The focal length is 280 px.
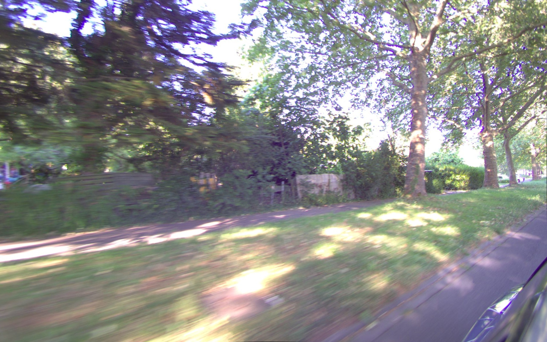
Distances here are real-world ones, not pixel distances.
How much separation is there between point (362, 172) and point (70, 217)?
52.9 feet

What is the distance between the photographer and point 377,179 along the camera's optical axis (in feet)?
61.7

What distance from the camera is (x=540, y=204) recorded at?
472 inches

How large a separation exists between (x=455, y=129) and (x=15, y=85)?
35.6 metres

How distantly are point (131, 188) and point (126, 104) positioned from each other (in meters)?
2.99

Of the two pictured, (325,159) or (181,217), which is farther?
(325,159)

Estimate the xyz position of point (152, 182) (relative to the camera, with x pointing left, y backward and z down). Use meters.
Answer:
(4.51, -10.87, 0.56)

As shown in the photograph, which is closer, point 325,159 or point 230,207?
point 230,207

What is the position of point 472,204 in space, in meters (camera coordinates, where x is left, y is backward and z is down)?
(-7.24, -10.09, 1.27)

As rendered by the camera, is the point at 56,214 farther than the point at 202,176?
No

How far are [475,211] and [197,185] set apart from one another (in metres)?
9.68

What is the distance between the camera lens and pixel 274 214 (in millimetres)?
11983

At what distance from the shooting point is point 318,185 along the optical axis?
1647 cm

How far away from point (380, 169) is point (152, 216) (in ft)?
49.9

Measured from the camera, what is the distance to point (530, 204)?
11.2 m

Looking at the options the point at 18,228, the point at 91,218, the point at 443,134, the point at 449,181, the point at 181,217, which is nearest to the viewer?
the point at 18,228

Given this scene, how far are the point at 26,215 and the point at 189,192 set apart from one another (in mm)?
4882

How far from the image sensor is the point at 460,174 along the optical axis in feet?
103

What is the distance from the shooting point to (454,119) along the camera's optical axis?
96.0 feet

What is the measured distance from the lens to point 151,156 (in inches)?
447

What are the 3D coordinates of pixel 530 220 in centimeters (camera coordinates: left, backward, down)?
(-781, -847, 153)

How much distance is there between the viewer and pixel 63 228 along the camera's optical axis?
8.12 m

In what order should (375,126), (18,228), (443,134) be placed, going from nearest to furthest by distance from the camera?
(18,228)
(375,126)
(443,134)
